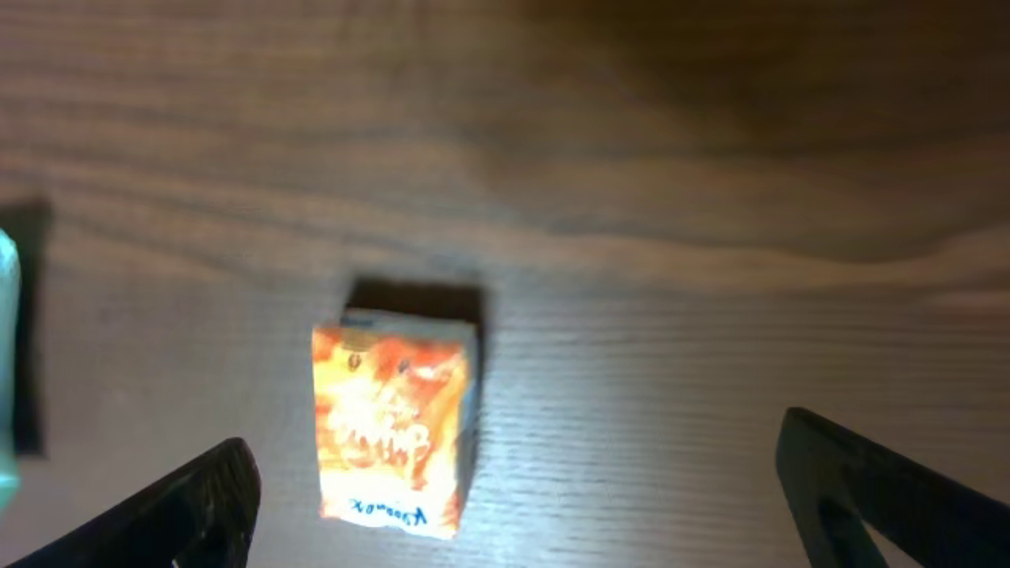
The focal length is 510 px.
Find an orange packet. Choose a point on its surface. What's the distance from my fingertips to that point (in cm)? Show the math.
Where the fingertips would meet: at (499, 469), depth ≈ 9.5 cm
Orange packet: at (395, 362), depth ≈ 16.3 cm
Ahead = object depth - fingertip depth = 16.3 - 9.5 = 6.8 cm
Right of the fingertips ≈ -3.3 cm
Down from the fingertips ≈ -0.9 cm
Total distance = sqrt(ahead^2 + right^2 + down^2) = sqrt(6.8^2 + (-3.3)^2 + (-0.9)^2) = 7.6 cm
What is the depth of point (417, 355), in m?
0.163
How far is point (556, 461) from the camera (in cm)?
19.7
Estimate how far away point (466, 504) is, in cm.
20.6
